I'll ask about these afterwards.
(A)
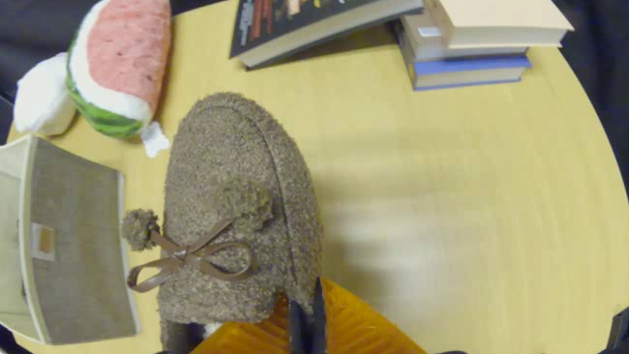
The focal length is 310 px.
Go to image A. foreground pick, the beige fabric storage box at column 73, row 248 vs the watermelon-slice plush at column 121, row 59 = The beige fabric storage box.
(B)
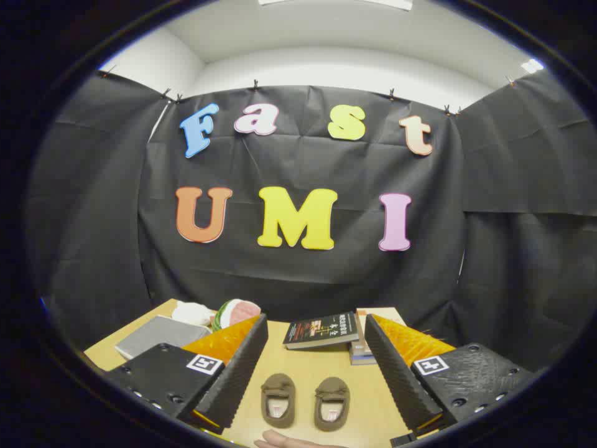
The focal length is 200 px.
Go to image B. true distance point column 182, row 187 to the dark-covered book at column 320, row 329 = 105cm.
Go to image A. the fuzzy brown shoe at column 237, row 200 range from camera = 12cm.
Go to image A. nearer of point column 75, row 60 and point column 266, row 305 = Point column 266, row 305.
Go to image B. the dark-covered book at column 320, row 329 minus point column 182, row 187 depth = -37cm.
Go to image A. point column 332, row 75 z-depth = 39cm.
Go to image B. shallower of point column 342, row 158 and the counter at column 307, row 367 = The counter at column 307, row 367.
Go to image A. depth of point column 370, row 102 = 37cm.
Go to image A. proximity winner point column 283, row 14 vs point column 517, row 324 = Point column 517, row 324.
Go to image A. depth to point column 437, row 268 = 29cm.
